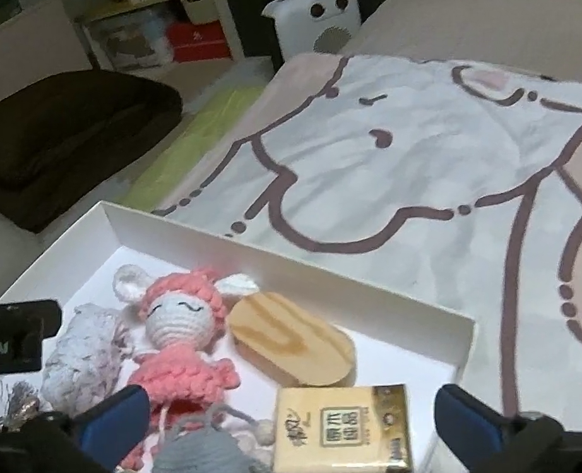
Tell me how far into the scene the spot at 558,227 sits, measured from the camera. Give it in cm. ~33.1 cm
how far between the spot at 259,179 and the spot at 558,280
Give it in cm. ~27.9 cm
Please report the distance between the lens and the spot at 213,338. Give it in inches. ~12.5 in
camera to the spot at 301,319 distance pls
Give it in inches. ~11.6 in
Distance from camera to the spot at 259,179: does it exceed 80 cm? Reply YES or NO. NO
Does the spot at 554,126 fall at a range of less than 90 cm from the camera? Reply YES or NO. YES
